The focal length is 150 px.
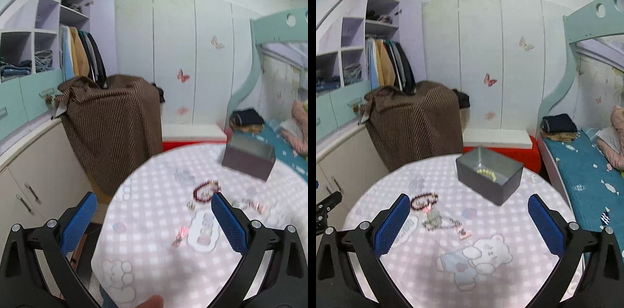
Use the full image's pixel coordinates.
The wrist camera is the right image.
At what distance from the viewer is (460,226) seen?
0.275 metres

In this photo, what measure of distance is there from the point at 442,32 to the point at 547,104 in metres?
1.237

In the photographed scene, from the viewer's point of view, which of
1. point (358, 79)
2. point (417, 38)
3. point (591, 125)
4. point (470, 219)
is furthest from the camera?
point (591, 125)

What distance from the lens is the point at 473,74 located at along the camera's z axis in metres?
1.232

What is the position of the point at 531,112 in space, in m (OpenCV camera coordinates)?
(0.610, -0.413, 1.326)

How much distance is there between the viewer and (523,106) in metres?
1.311

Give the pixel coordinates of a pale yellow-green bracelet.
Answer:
(487, 174)

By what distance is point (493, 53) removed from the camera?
108.8 centimetres

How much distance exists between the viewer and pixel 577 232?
0.055m

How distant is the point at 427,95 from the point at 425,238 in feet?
2.493

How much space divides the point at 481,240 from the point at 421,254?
0.120 metres

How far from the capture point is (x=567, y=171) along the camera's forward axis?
79.0 cm

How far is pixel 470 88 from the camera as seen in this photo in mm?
1313

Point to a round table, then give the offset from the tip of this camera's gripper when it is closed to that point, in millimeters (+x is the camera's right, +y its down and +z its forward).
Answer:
(492, 272), offset (39, 164, 55)

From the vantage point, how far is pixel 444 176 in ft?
1.359

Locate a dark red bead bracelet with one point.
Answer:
(422,201)

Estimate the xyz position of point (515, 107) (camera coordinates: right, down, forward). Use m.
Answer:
(0.444, -0.457, 1.331)

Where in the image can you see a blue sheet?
(599, 189)

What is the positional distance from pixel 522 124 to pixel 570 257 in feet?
4.912

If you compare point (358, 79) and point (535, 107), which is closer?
point (358, 79)

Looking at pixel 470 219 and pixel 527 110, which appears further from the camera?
pixel 527 110
